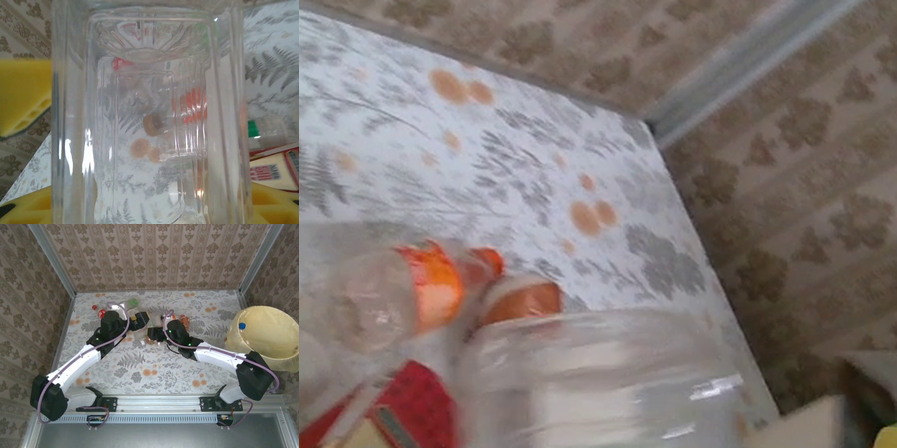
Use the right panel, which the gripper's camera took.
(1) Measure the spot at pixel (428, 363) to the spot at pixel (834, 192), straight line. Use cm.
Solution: 54.6 centimetres.
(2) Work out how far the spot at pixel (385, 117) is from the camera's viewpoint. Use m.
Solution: 0.493 metres.
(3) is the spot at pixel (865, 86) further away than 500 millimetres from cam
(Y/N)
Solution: Y.
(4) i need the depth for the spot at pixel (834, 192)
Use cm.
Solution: 76.4 centimetres.
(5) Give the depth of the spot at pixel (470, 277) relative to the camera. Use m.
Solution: 0.406 metres.
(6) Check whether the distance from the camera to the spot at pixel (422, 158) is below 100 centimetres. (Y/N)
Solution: Y.
